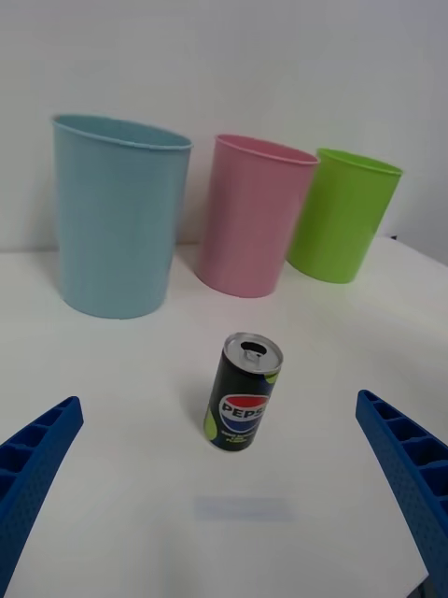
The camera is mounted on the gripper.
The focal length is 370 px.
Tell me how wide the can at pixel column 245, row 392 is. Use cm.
roughly 5.1 cm
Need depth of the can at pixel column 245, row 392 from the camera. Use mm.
Roughly 305 mm from the viewpoint.
